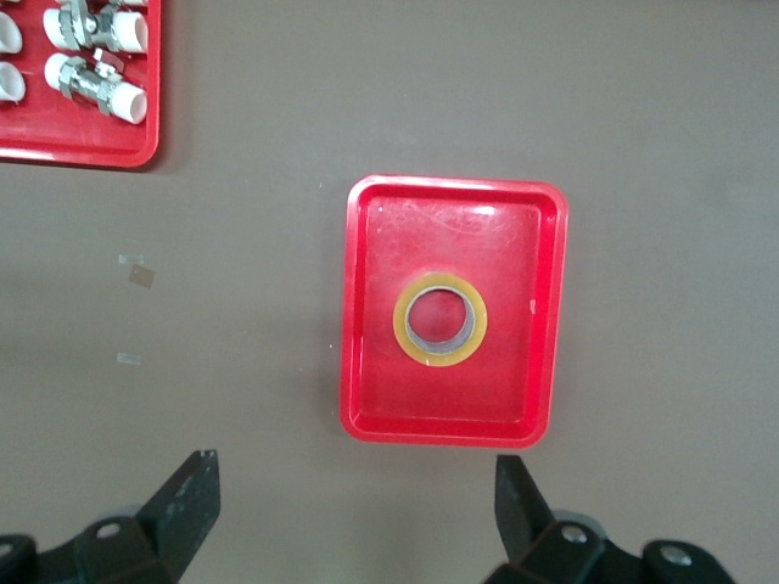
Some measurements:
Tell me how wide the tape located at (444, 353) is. 4.3 inches
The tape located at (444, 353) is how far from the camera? 22.0 inches
